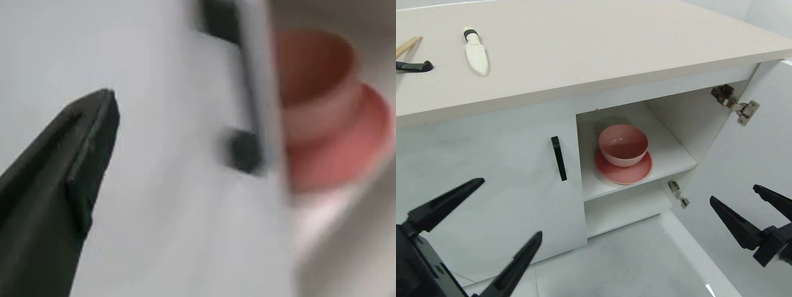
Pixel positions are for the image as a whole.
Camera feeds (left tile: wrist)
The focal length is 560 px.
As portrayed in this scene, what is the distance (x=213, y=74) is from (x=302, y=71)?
0.390m

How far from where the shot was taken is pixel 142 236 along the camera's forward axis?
0.237 metres

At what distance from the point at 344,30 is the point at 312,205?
1.054ft

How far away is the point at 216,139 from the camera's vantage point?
0.252 meters

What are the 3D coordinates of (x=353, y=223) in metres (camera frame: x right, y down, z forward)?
(0.236, 0.114, 0.827)

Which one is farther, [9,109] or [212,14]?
[212,14]

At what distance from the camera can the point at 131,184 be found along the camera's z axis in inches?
8.65

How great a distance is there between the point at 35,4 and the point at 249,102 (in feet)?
0.394

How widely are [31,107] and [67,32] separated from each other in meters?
0.024

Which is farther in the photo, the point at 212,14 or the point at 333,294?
the point at 333,294

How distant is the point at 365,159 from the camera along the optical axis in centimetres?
51.8

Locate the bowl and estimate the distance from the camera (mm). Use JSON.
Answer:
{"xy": [319, 64], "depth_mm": 595}

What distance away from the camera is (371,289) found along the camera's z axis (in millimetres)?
743

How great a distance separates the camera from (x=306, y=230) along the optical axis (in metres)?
0.479

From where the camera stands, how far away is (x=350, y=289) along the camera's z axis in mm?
749

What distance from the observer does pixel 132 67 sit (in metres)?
0.195

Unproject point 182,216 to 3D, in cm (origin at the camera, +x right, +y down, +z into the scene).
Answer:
(-0.6, 3.0, 25.5)

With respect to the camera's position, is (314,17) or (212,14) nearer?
(212,14)
